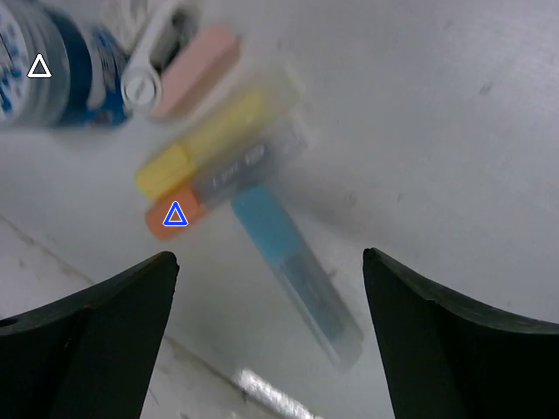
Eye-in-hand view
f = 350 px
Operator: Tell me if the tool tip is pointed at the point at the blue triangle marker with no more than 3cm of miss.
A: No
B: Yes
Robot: A
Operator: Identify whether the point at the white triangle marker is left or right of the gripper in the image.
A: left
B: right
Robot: A
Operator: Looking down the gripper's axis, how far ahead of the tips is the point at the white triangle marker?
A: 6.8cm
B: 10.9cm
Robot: A
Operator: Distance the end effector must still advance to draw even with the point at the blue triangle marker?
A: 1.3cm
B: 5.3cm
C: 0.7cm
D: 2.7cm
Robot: B
